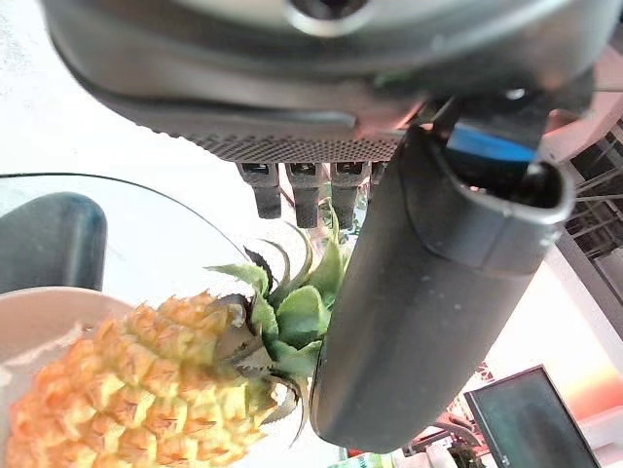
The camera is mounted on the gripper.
**Question:** Tell which is farther away: the surface at (123, 384) or the surface at (141, 16). Use a full sentence.
**Answer:** Between the surface at (141, 16) and the surface at (123, 384), the one that lies farther from the camera is the surface at (123, 384).

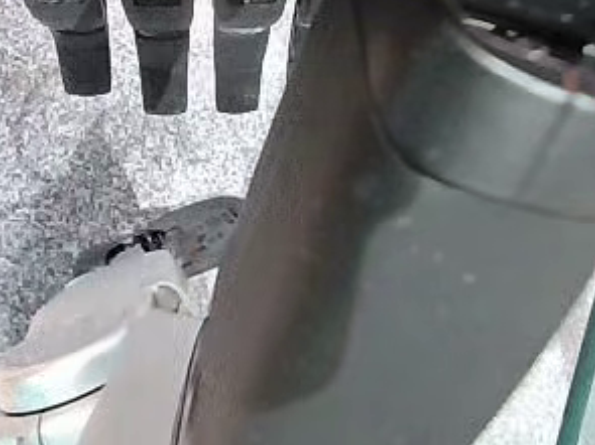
**Question:** Tell which is farther away: the surface at (43, 212) or the surface at (186, 429). Use a full sentence.
**Answer:** Between the surface at (186, 429) and the surface at (43, 212), the one that lies farther from the camera is the surface at (43, 212).

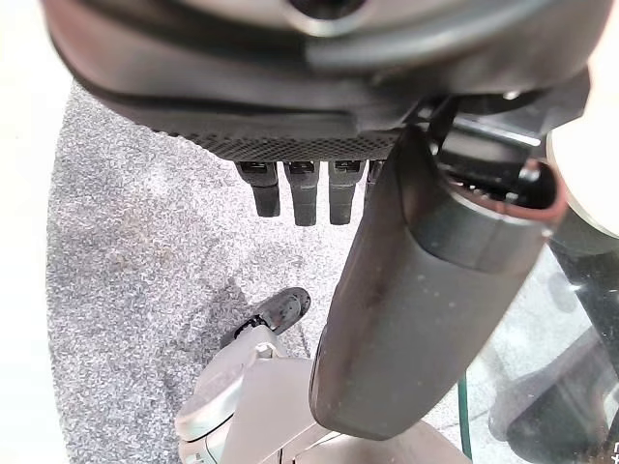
**Question:** Tell which is farther away: the surface at (545, 98) or the surface at (59, 241). Use a full sentence.
**Answer:** Between the surface at (59, 241) and the surface at (545, 98), the one that lies farther from the camera is the surface at (59, 241).

